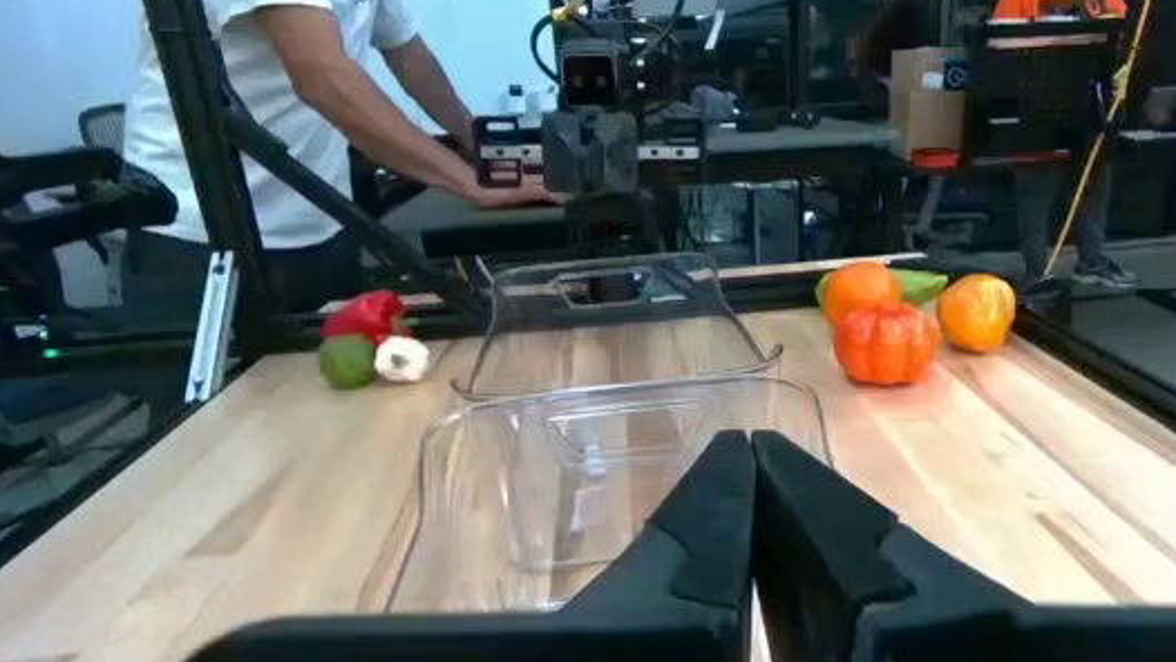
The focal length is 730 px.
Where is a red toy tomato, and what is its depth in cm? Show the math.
Location: (888, 334)
Edge pixels: (835, 344), (937, 344)
Apparent size = 937 - 835 = 102 px
Actual size ~ 8.1 cm
Distance = focal length * actual size / apparent size = 730 * 8.1 / 102 = 58.0 cm
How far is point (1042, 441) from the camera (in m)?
0.483
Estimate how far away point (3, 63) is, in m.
2.411
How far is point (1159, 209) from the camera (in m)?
3.243
